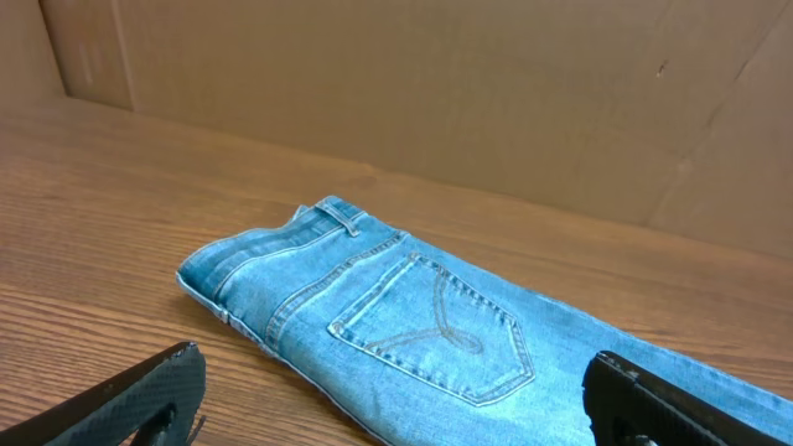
the waistband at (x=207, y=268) left/right of gripper - left
the waistband depth - 29.4 cm
